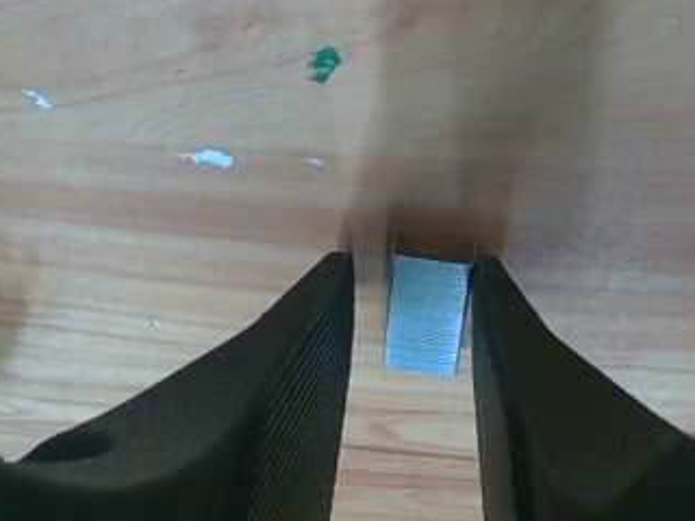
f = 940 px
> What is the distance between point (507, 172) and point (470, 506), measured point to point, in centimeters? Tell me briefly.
Measured in 3D, the distance from point (507, 172) to point (470, 506) is 8.7 centimeters.
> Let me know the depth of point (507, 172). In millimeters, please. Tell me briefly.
The range from the camera to point (507, 172) is 136 millimeters.
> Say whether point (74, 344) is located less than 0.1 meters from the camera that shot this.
Nope
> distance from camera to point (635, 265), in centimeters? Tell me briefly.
Point (635, 265) sits 14.5 centimeters from the camera.
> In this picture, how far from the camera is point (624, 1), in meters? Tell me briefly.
Measured from the camera, point (624, 1) is 0.114 meters away.
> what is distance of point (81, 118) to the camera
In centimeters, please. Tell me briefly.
Point (81, 118) has a depth from the camera of 14.2 centimeters.
